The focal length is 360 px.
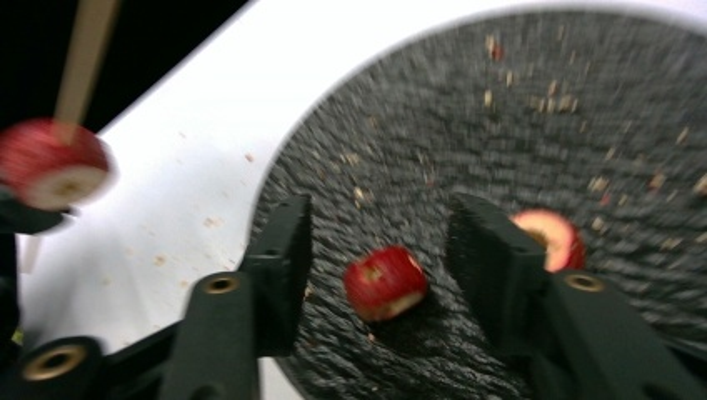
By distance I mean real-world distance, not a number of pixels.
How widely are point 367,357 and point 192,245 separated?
15.8 cm

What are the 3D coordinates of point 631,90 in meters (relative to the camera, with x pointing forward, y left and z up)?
(0.141, -0.109, 0.043)

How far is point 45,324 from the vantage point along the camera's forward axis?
264mm

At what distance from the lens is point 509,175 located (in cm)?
15.1

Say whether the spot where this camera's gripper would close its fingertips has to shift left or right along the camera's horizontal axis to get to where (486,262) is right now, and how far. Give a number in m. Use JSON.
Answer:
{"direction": "right", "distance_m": 0.021}

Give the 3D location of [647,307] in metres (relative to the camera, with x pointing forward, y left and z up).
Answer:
(0.105, -0.086, -0.032)

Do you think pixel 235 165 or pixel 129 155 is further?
pixel 129 155

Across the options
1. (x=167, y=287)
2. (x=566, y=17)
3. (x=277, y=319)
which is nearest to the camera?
(x=277, y=319)

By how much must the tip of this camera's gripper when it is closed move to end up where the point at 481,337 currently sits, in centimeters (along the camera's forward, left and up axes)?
(0.8, -3.4, -3.9)

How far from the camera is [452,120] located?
181mm

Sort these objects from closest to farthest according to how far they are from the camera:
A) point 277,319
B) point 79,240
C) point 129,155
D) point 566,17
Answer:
1. point 277,319
2. point 566,17
3. point 79,240
4. point 129,155

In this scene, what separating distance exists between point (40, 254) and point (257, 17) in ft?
1.086

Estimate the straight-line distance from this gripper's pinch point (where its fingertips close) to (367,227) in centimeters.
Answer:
5.6

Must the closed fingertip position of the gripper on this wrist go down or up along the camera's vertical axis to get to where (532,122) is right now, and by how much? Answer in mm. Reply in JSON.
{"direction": "up", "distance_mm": 41}

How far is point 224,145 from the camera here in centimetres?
29.1

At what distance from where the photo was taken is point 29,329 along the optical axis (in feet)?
0.891

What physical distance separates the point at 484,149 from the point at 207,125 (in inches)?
9.91

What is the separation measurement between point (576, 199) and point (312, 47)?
0.256 m

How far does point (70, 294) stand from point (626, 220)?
34.7 cm

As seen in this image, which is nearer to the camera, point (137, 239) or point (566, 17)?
point (566, 17)

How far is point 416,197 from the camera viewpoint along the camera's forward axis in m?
0.166

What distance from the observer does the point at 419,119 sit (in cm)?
19.0

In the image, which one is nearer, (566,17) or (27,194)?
(27,194)

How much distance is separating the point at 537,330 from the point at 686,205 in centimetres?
8.3

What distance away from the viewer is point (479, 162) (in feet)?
0.529

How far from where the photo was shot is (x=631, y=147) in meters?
0.131

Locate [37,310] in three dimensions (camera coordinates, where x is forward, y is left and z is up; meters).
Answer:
(0.281, 0.246, -0.087)
